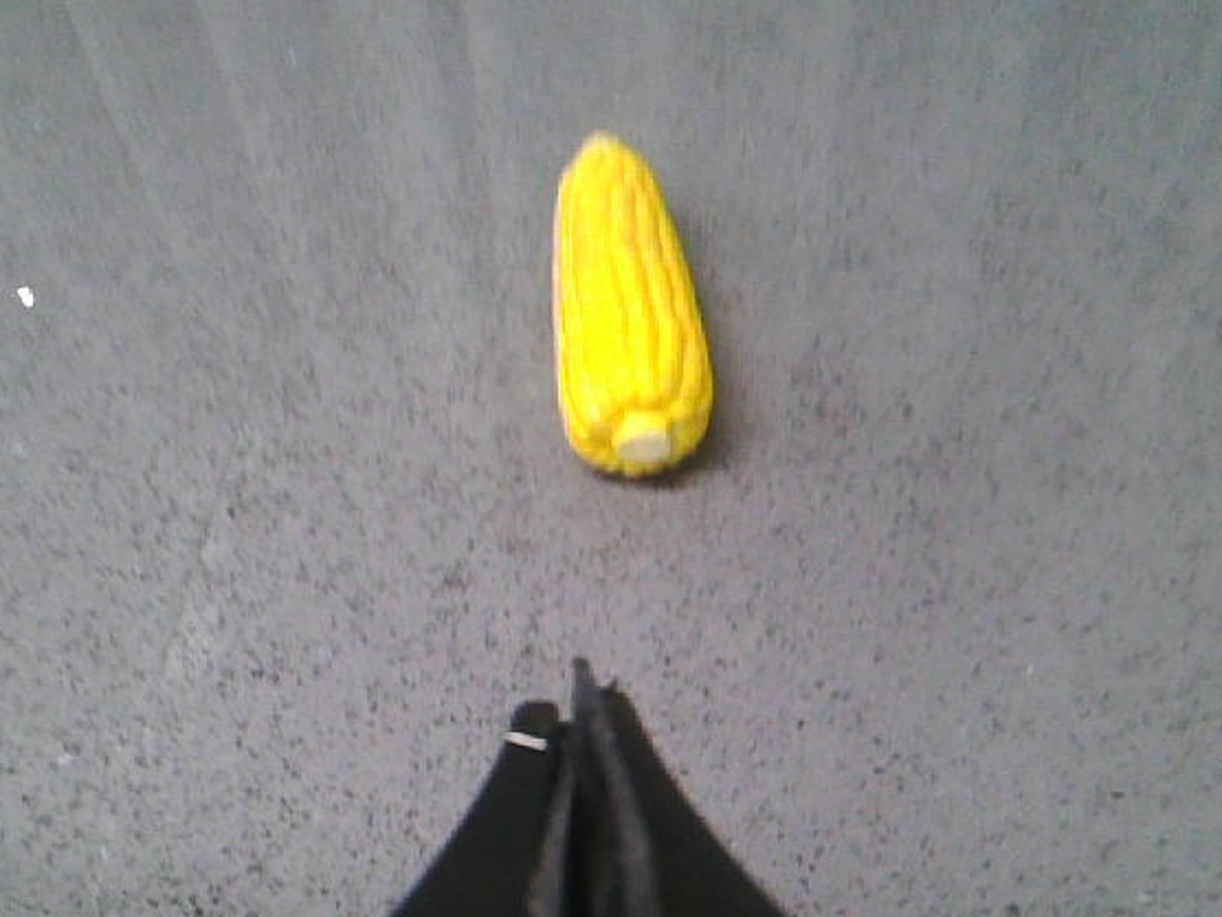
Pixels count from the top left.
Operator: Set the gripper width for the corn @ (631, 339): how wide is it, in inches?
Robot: 2.0 inches.
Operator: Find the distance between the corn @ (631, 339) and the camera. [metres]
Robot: 0.345 metres.
